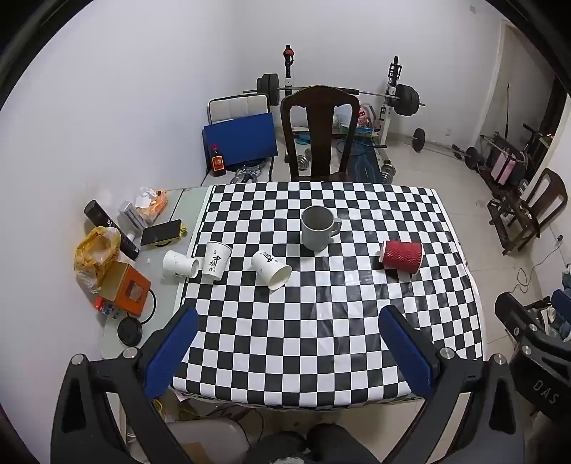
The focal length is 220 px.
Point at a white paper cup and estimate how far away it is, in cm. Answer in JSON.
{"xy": [271, 268], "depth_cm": 49.5}
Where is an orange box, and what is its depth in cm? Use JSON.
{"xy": [125, 287], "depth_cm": 44.2}
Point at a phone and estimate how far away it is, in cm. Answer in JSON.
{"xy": [161, 232], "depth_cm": 63.4}
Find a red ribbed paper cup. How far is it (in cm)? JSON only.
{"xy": [402, 256], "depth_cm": 49.6}
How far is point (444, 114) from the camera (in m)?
1.761
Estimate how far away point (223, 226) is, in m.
0.656
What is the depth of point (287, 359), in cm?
43.7
